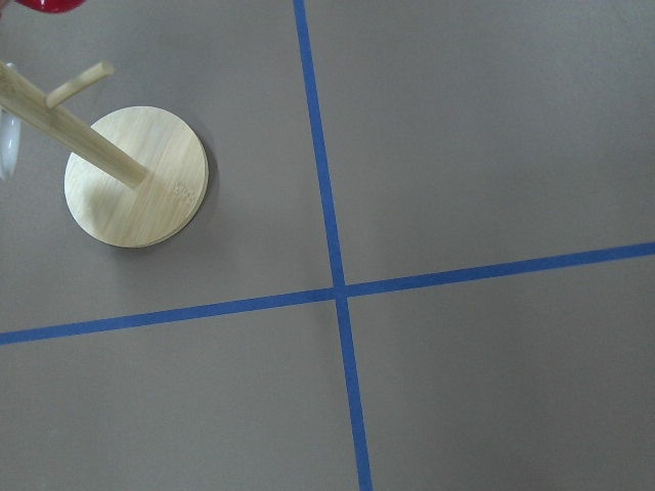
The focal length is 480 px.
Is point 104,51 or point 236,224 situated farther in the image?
point 104,51

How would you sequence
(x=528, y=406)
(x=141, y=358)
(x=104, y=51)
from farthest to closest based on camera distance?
(x=104, y=51) → (x=141, y=358) → (x=528, y=406)

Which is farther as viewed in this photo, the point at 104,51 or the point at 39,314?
the point at 104,51

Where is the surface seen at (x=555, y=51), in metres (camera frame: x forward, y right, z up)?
(0.414, 0.198, 0.172)

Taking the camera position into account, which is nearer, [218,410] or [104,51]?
[218,410]

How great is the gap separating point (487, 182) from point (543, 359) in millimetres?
150

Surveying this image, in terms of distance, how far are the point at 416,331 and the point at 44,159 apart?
0.370 meters

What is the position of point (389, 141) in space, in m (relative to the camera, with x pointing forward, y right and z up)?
(0.414, 0.053, 0.093)

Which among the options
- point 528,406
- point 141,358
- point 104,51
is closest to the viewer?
point 528,406

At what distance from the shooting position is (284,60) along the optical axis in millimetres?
434

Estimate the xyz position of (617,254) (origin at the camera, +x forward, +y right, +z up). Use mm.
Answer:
(384, 234, -5)

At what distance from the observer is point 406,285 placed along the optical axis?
1.294ft

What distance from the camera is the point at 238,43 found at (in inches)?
17.33

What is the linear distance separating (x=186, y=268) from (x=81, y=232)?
0.104m

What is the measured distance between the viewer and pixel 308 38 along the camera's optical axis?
0.435 m

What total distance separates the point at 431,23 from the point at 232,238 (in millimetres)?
262

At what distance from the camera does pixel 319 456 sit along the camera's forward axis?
379 mm

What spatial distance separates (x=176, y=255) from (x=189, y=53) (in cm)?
18.9

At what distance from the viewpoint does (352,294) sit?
0.397m

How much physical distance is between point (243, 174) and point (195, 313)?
12.7cm

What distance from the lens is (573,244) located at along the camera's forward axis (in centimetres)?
38.8

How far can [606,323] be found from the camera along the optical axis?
377 millimetres

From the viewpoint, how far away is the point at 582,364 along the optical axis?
374 millimetres
